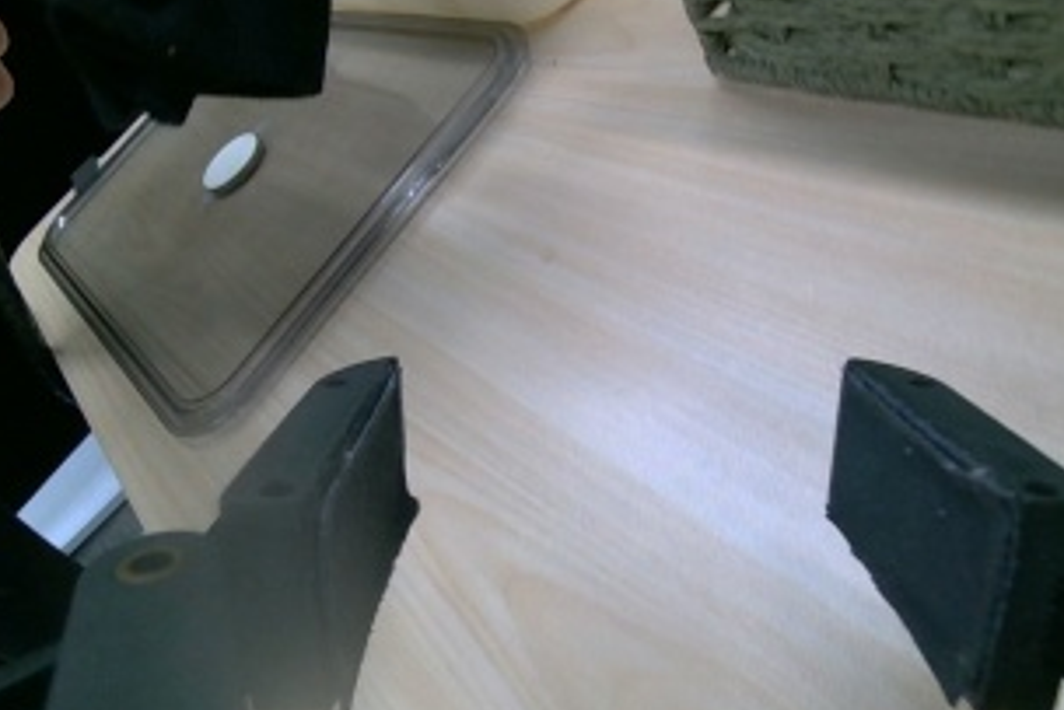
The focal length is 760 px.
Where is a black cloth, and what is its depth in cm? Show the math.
Position in the image: (194, 22)
Edge pixels: (63, 43), (327, 15)
Span in pixels = √((327 − 63)² + (43 − 15)²) = 265 px
Real span ≈ 7.0 cm
Distance from the camera = focal length × real span ÷ span in pixels = 760 × 7.0 ÷ 265 = 20.1 cm
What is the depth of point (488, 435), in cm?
20.6
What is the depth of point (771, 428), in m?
0.17
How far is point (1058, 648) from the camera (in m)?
0.07
